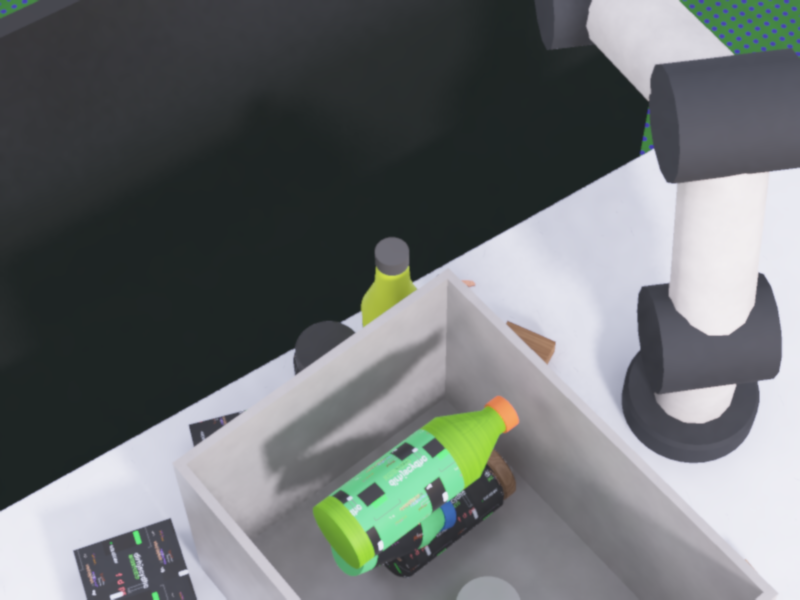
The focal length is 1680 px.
Input: does the bottle at (x=411, y=481) sit further than 0.68 meters away from the lens
Output: Yes
Input: What's the 3D distance the bottle at (x=411, y=481) to the spot at (x=242, y=485)? Round it. Use a full sentence.
Output: The real-world distance between the bottle at (x=411, y=481) and the spot at (x=242, y=485) is approximately 0.2 meters.
Input: What is the Euclidean distance between the spot at (x=390, y=475) and the spot at (x=456, y=578)? Round it. Use a full sentence.
Output: A string stretched from the spot at (x=390, y=475) to the spot at (x=456, y=578) would measure 0.2 meters.
Input: Please tell me the depth of the spot at (x=456, y=545) as seen from the camera. Round it. Use a full sentence.
Output: The spot at (x=456, y=545) has a depth from the camera of 1.6 meters.
Input: Give me the depth of the spot at (x=586, y=473). Round it. Use a full sentence.
Output: The image puts the spot at (x=586, y=473) at a depth of 1.5 meters.
Input: How far back from the lens is the spot at (x=390, y=475)? Round it. Use a full sentence.
Output: Judging by eye, the spot at (x=390, y=475) is 1.4 meters from the camera.
